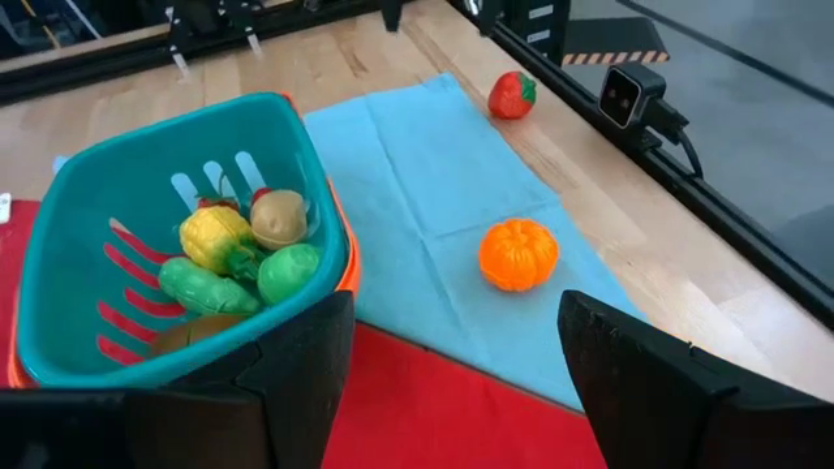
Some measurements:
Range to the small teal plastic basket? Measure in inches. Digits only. 12.4
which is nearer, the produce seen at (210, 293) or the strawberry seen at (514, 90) produce
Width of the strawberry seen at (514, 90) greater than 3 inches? No.
